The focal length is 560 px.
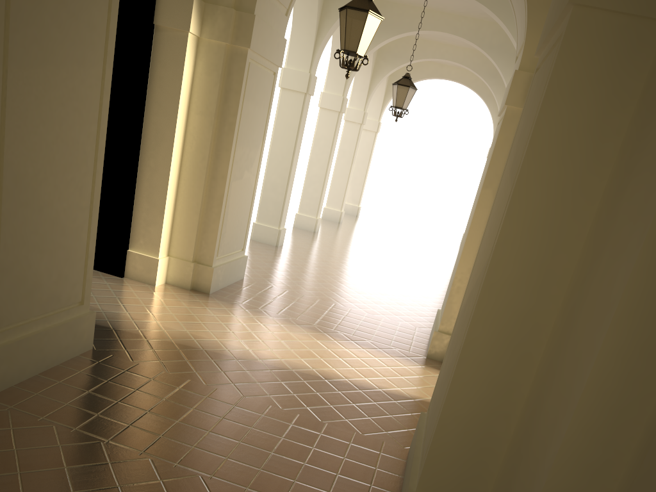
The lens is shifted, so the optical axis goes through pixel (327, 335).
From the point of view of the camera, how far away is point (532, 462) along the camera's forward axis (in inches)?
120

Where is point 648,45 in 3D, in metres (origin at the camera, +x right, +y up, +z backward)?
(1.72, 1.55, -3.00)

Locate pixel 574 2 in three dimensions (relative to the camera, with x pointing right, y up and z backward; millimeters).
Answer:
(1315, 1779, -2995)

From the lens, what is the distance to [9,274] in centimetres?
459

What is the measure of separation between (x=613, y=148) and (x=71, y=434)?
14.1ft

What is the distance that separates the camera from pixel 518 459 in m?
3.38

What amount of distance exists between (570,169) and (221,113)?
6099 mm

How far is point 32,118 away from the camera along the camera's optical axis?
14.3ft

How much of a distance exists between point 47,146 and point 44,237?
0.77 meters

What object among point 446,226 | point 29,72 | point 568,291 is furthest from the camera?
point 446,226

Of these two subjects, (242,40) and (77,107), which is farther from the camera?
(242,40)

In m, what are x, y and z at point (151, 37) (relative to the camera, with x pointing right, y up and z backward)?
(-2.38, 4.02, -7.57)

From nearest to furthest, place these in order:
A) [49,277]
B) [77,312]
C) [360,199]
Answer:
[49,277] → [77,312] → [360,199]

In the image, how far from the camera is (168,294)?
8.35 m

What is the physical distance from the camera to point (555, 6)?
3.79 meters

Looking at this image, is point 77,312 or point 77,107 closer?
point 77,107

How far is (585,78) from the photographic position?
3105 millimetres

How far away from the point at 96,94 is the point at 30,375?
2.60 m

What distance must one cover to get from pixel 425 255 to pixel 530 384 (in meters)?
14.8

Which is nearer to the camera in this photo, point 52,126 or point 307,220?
point 52,126

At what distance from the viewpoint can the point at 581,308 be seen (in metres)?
2.98

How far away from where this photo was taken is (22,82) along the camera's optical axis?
4.16 m

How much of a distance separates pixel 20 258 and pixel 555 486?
4.36 m
